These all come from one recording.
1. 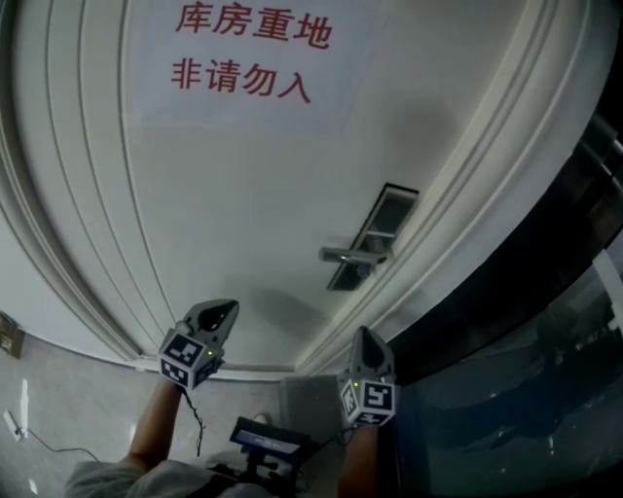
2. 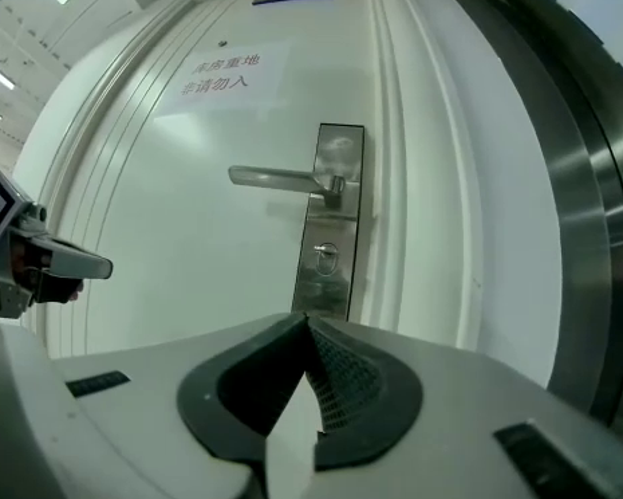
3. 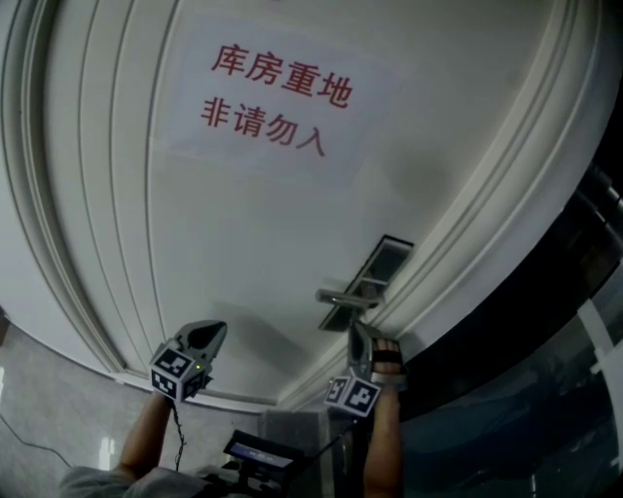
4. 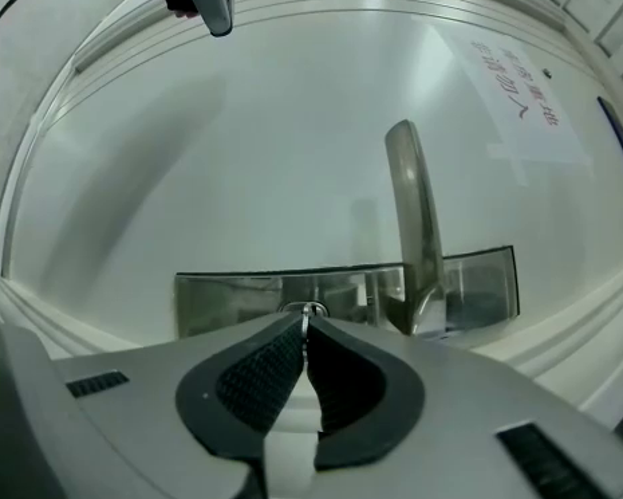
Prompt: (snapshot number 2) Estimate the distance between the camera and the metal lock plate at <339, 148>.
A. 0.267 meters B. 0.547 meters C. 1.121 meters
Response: A

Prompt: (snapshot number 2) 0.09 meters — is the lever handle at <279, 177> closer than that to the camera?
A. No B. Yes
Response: A

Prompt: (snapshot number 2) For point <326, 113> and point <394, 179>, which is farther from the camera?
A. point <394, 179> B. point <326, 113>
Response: B

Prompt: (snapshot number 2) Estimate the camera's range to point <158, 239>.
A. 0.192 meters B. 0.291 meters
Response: B

